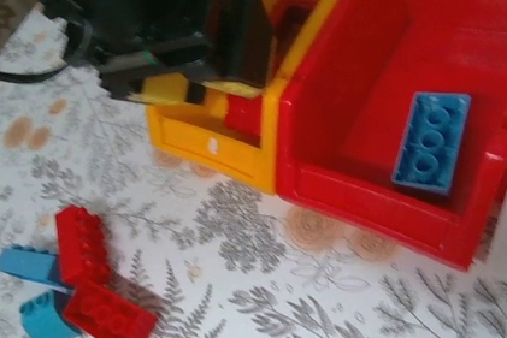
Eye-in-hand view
Question: Jaw opening for the blue brick at (428, 156)? I need it in cm. Leave out the unit.
Answer: 3.1

Question: From where this photo was taken, how far away is the blue brick at (428, 156)? I need it in cm. Leave out the unit.
Answer: 27.0

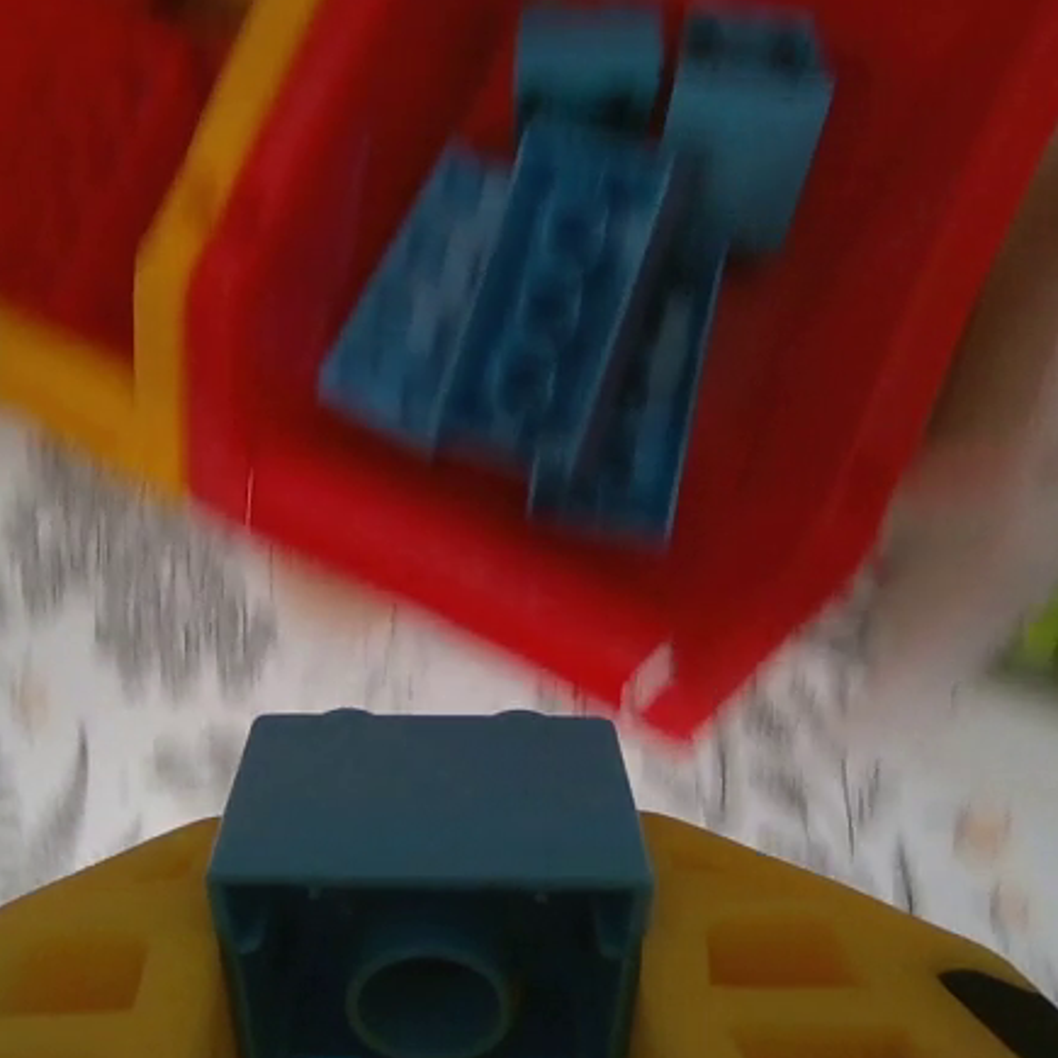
Question: Jaw opening for the small blue plastic brick at (755, 86)? I need it in cm. Leave out the unit.
Answer: 3.2

Question: From where this photo was taken, how far away is the blue lego at (431, 884)? I need it in cm. Leave out the unit.
Answer: 6.2

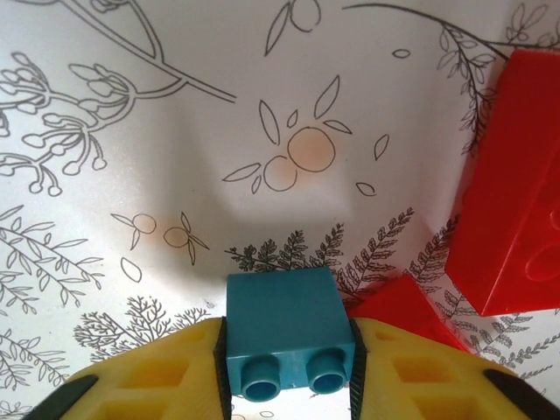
Question: From where this photo was taken, how far away is the blue brick? I need it in cm. Leave out the unit.
Answer: 8.2

